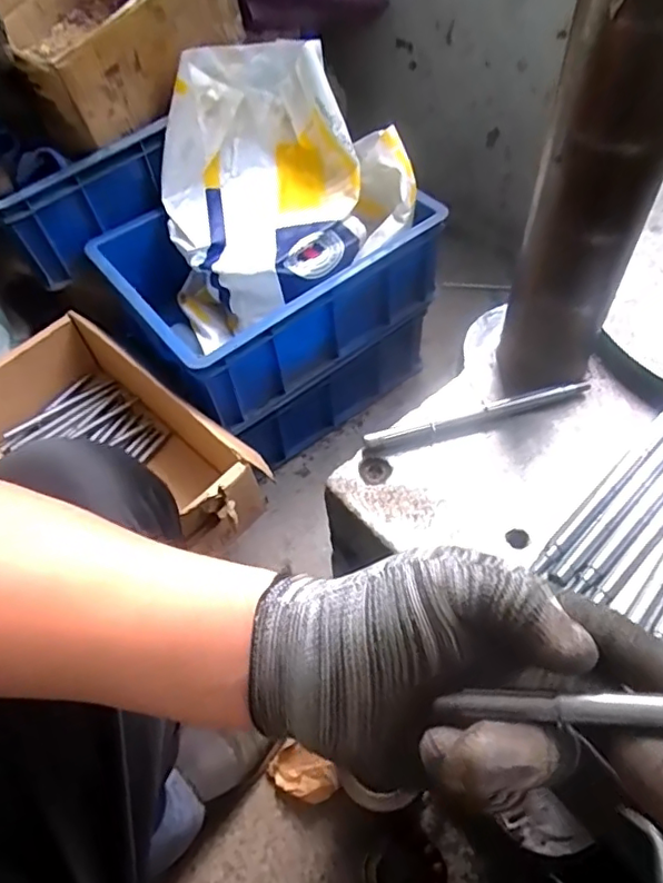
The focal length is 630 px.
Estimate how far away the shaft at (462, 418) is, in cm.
44.3
